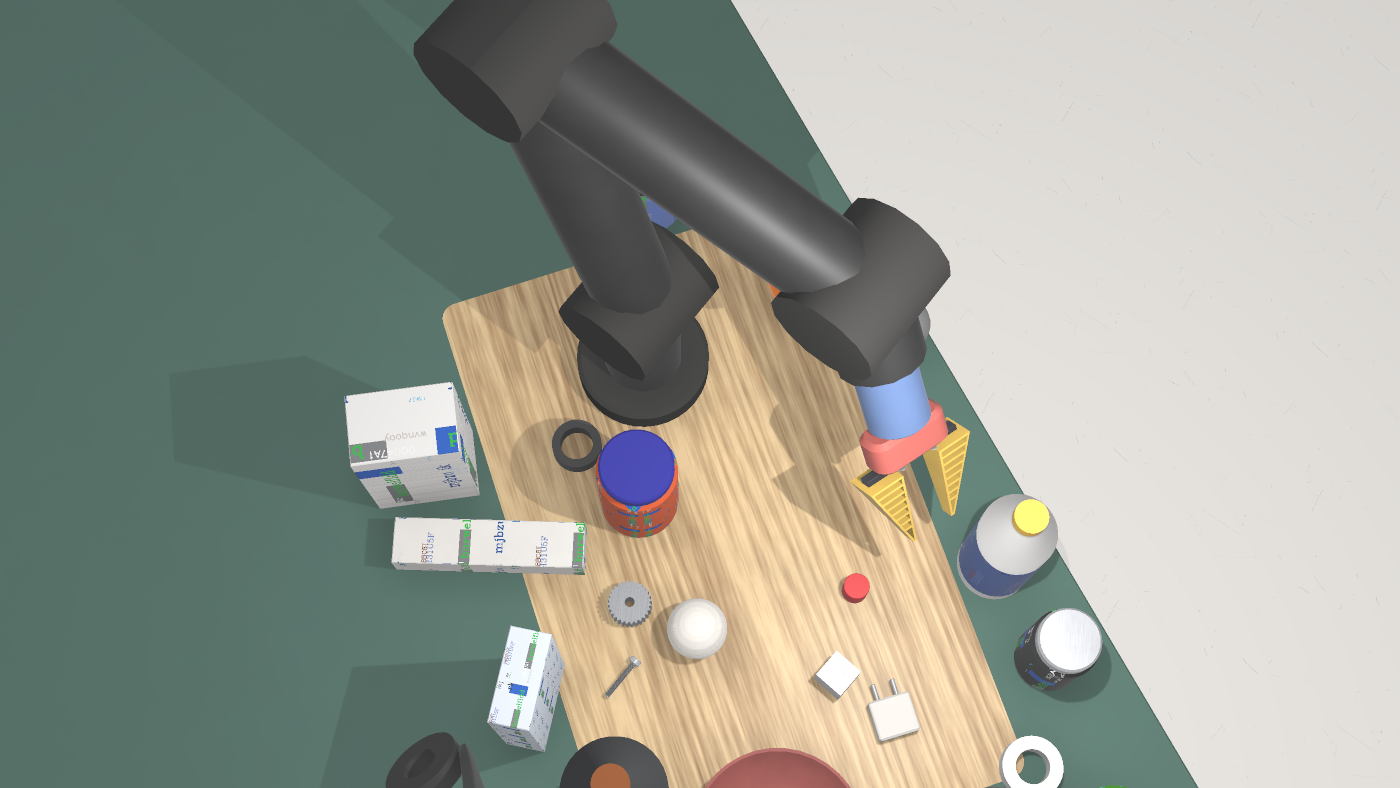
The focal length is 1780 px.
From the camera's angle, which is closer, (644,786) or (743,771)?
(644,786)

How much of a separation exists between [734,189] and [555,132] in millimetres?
138

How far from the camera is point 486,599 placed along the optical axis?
1.706m

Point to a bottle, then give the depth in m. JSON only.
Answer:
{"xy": [1007, 546], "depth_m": 1.560}

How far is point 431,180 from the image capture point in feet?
6.013

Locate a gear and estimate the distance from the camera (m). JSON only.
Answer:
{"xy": [626, 596], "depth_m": 1.685}

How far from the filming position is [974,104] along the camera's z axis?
262.4 cm

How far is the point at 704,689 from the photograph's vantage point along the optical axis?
1.682 metres

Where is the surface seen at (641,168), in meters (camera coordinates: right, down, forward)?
(-0.042, -0.164, 1.290)

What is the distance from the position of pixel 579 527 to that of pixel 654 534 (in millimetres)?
76

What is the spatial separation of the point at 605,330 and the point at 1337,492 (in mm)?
1347

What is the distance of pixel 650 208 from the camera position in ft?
5.733

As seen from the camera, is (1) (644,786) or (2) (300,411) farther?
(2) (300,411)

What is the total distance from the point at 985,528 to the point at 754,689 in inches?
10.93

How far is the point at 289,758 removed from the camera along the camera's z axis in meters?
1.660

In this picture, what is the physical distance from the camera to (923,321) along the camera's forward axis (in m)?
1.740

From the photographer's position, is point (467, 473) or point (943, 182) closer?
point (467, 473)

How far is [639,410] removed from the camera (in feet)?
5.661

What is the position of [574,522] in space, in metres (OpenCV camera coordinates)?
(-0.119, 0.122, 1.693)
